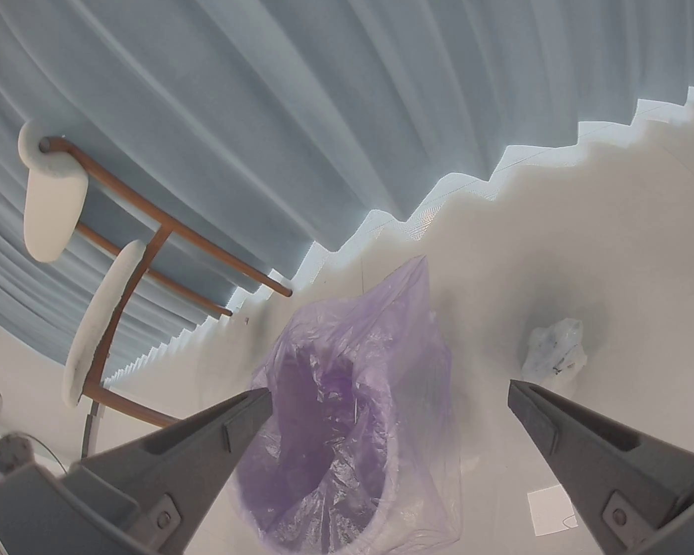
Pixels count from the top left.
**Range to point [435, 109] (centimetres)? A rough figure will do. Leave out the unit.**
45

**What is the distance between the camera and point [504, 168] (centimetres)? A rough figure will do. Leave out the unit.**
55

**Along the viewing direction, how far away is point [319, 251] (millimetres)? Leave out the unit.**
842

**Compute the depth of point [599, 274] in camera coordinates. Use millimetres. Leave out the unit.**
304

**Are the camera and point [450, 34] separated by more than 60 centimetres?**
no

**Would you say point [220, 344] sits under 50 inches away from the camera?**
yes

